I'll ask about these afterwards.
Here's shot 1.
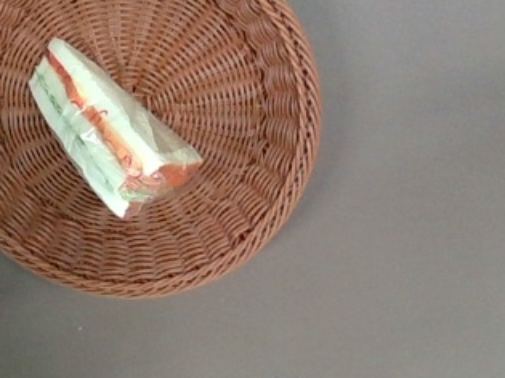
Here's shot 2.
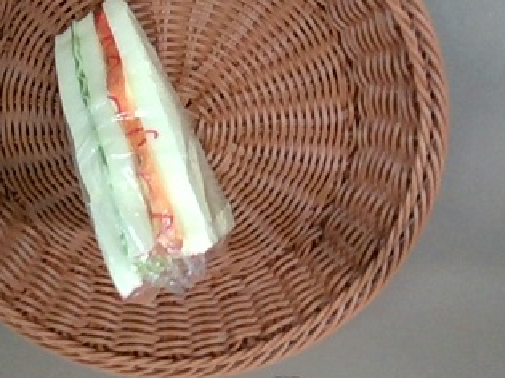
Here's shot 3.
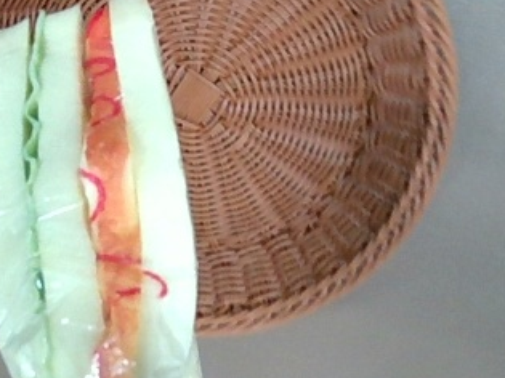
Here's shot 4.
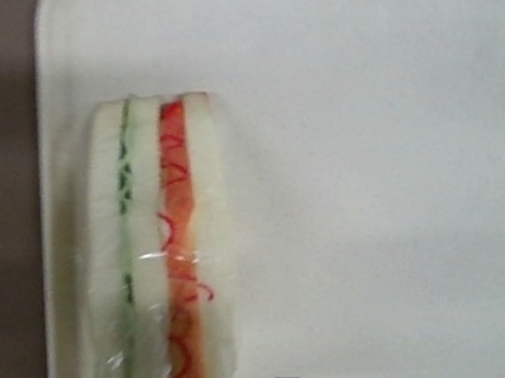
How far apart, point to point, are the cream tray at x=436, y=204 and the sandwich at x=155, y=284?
About 144 mm, straight-line.
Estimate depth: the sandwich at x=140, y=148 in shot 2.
Roughly 278 mm.
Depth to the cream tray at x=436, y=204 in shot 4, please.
Its depth is about 293 mm.
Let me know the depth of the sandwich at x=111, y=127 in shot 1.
407 mm, roughly.
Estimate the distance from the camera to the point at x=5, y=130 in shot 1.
Approximately 489 mm.
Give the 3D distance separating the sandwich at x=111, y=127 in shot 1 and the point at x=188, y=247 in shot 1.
I'd say 147 mm.
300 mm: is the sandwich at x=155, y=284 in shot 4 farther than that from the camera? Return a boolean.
false
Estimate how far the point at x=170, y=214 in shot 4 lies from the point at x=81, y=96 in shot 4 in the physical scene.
69 mm
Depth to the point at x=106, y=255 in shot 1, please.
It's about 515 mm away.
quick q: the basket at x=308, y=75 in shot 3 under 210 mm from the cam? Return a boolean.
false
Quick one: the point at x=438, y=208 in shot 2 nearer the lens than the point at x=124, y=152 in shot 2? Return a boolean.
false
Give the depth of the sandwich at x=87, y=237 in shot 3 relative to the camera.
I'd estimate 134 mm.
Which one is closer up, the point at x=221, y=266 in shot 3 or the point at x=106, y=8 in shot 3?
That would be the point at x=106, y=8 in shot 3.
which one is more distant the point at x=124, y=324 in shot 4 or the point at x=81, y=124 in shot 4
I'd go with the point at x=81, y=124 in shot 4.
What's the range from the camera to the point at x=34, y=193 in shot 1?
About 509 mm from the camera.
